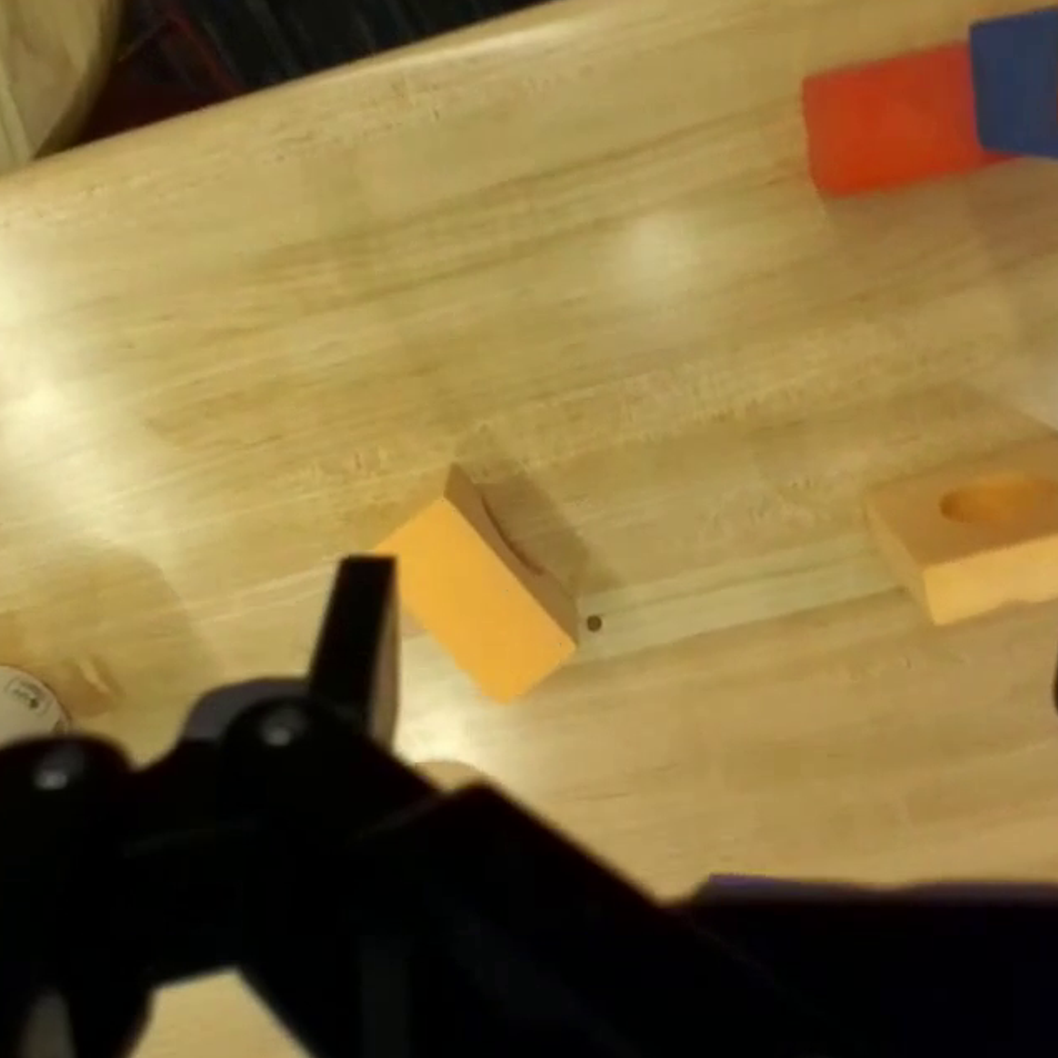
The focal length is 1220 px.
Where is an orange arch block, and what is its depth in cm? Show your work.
Location: (887, 110)
Endpoints: (885, 60), (913, 182)
Size in the image = sqrt((913 - 885)**2 + (182 - 60)**2) = 125 px
Physical size ~ 3.8 cm
Depth = focal length * physical size / size in the image = 1220 * 3.8 / 125 = 37.1 cm
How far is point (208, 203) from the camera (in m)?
0.430
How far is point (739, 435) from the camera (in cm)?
45.1
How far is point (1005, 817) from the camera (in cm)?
50.3
